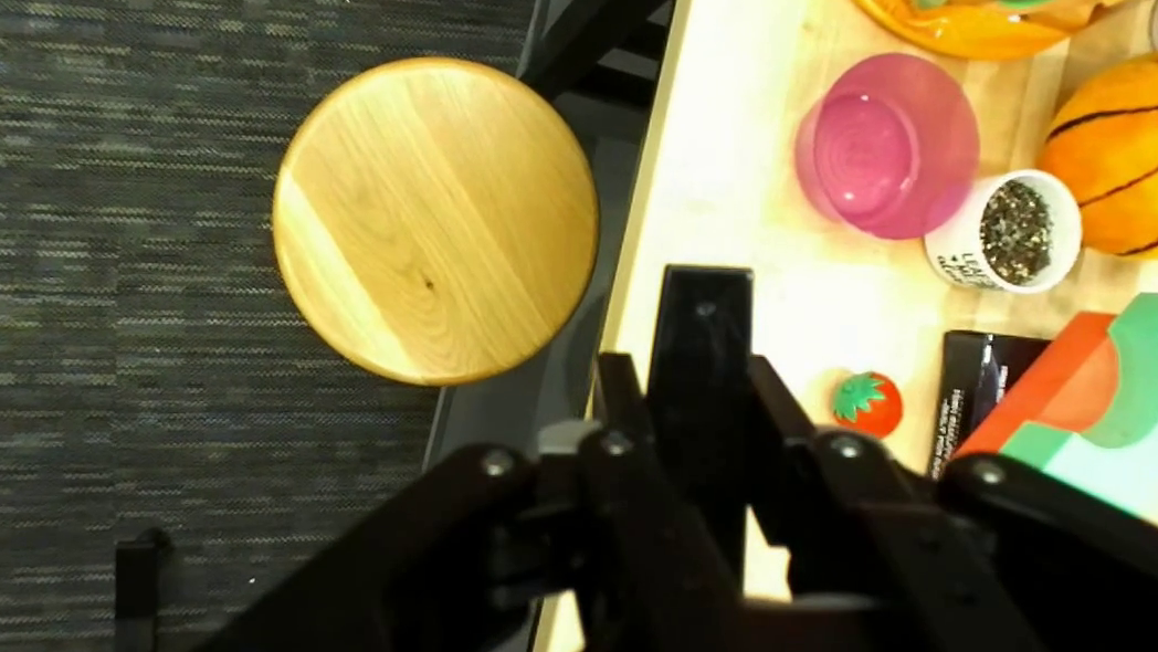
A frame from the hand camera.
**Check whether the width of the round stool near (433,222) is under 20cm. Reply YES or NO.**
NO

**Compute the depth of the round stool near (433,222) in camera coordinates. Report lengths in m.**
0.84m

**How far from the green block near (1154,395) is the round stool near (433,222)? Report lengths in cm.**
61cm

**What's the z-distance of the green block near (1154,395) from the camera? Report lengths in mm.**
502mm

